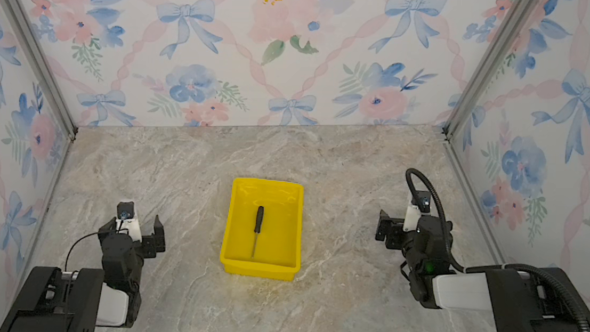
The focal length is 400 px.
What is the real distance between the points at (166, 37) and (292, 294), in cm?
70.6
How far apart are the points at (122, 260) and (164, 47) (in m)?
0.59
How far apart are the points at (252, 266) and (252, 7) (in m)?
0.62
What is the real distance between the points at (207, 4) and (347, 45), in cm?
37.8
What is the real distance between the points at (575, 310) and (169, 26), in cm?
93.4
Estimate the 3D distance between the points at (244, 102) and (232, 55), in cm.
16.5
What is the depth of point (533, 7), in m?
0.92
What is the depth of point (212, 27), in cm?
100.7
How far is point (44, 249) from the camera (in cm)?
98.1
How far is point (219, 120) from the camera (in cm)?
124.0
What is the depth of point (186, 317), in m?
0.87
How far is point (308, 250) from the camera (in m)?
0.97
